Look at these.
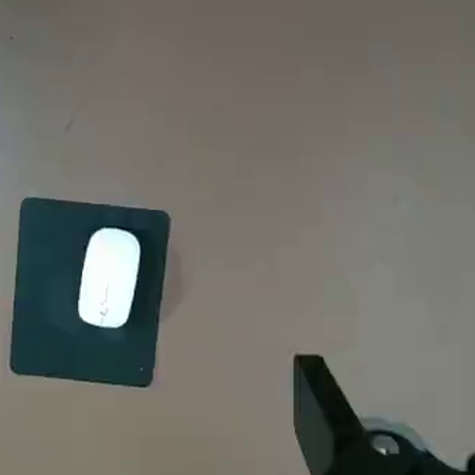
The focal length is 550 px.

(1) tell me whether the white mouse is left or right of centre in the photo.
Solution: left
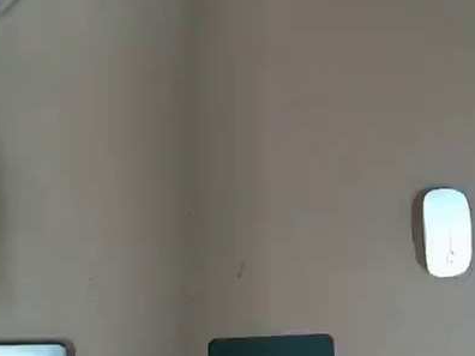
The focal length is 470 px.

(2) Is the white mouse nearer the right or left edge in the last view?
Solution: right
